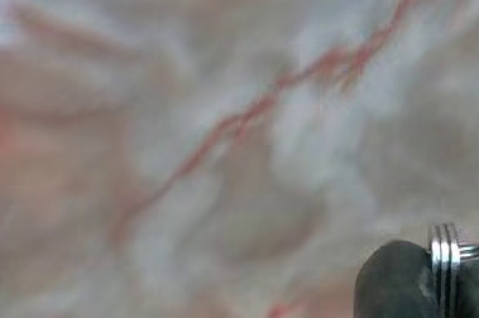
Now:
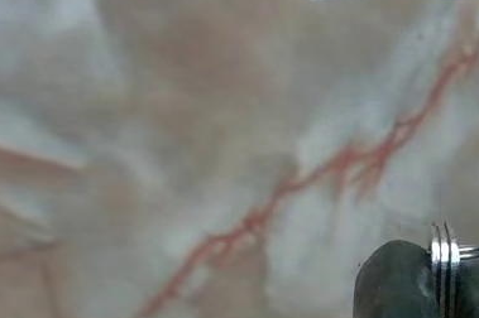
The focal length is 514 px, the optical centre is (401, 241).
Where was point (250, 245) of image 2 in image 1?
[258, 126]
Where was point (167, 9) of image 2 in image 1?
out of view
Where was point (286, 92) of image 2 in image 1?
[283, 1]
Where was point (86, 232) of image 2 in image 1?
[139, 102]
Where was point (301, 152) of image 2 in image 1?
[295, 51]
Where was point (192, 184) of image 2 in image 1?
[215, 71]
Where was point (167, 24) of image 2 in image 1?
out of view
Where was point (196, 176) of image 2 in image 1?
[218, 64]
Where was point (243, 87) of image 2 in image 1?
out of view
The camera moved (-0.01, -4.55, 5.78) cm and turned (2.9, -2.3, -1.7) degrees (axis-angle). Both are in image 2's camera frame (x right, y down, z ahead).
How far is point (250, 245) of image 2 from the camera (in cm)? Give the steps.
In image 1: (258, 126)
Lens distortion: small
With the camera's turn undone = (258, 126) rotated by (-2.9, 2.3, 1.7) degrees = (284, 150)
Disparity in y = 150 - 245 = -95 px
Pixels from centre = 150 - 241 = -91 px
Depth = (focal length × move down - pixels from centre × move ahead) / disparity = (514 × (-4.55) - (-91) × 5.78) / (-95) = (-2338.7 - (-525.98)) / (-95) = -1812.72 / (-95) = 19.1 cm
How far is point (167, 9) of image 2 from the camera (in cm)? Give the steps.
In image 1: out of view, so can't triangulate
Depth ≈ 15.0 cm
